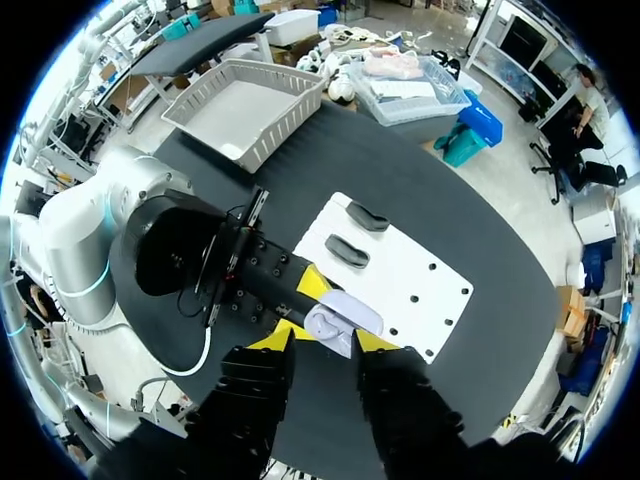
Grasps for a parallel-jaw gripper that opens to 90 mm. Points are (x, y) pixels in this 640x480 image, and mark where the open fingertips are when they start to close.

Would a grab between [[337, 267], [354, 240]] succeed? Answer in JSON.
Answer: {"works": true}

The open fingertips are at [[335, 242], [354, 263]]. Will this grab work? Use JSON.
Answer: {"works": false, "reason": "too_narrow"}

